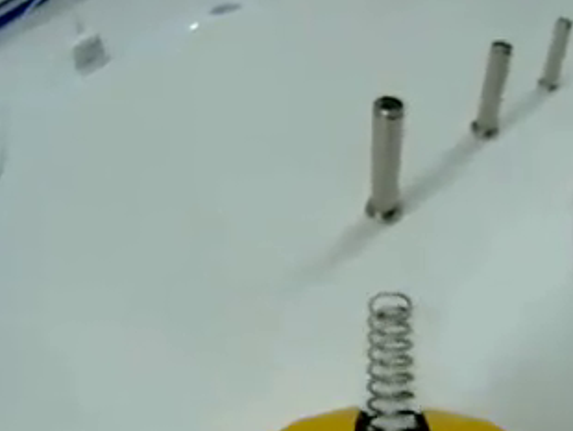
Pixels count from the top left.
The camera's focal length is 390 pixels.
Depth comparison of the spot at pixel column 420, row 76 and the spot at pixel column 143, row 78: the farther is the spot at pixel column 143, row 78.
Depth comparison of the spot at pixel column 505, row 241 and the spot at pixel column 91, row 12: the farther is the spot at pixel column 91, row 12.
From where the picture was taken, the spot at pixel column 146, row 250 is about 0.183 meters away.
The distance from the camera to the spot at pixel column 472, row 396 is 0.113 meters.
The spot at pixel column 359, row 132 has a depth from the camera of 0.219 meters.
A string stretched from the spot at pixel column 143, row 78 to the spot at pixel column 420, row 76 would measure 0.233 meters.
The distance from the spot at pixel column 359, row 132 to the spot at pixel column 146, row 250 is 0.132 meters.
